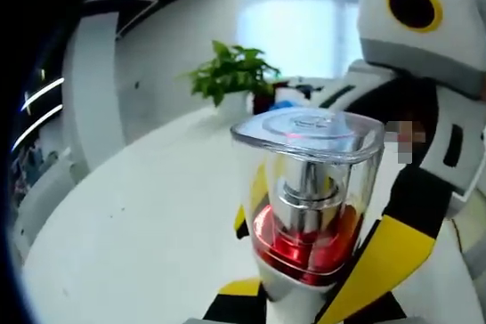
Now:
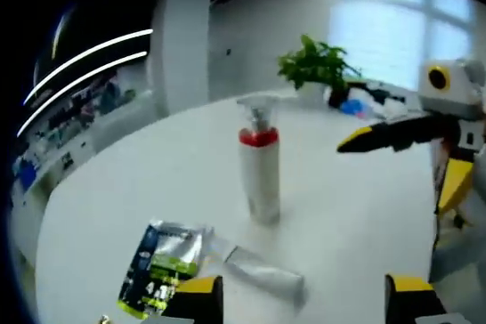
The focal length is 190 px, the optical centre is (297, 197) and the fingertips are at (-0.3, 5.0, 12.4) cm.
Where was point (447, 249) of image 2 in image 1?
[475, 250]
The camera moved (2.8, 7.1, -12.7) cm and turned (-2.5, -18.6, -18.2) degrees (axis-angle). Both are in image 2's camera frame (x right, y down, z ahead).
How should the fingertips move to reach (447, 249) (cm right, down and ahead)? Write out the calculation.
In image 1: (475, 250)
Lens distortion: too large to triangulate
Depth ≈ 21.8 cm
Right of the camera ≈ 23.3 cm
Down from the camera ≈ 8.2 cm
From the fingertips = (right, down, depth) - fingertips = (23.3, 8.2, 21.8) - (-0.3, 5.0, 12.4) = (23.6, 3.2, 9.4) cm
Is that point where the fingertips would close? no
